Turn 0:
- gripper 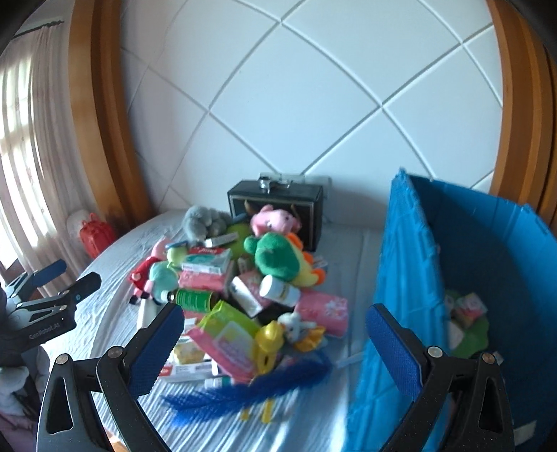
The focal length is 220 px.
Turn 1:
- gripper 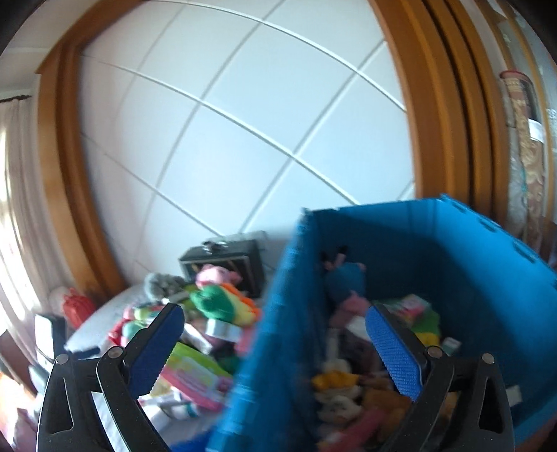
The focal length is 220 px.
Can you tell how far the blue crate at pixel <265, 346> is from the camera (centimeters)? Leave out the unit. 15.7
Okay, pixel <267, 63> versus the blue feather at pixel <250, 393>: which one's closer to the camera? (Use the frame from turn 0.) blue feather at pixel <250, 393>
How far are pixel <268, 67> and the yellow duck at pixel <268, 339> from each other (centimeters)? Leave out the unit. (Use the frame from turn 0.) 72.0
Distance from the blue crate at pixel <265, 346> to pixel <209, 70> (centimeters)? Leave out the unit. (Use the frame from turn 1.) 84.9
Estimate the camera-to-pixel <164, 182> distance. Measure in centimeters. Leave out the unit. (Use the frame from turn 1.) 76.8
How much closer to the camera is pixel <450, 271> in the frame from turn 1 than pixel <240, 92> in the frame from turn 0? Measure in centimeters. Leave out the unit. 22.0
